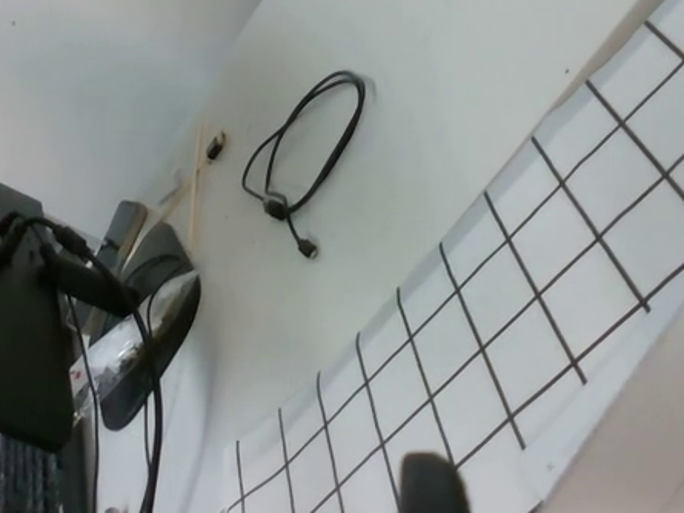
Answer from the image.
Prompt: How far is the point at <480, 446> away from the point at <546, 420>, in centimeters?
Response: I'd say 4.4 cm.

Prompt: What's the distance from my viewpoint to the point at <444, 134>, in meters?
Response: Depth: 0.588 m.

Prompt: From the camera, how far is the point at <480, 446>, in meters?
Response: I'd say 0.439 m.

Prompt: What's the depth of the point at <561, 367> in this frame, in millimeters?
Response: The point at <561, 367> sits about 415 mm away.

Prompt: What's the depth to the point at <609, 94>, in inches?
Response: 18.4 in.

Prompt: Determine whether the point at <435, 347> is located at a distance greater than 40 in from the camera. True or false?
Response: false

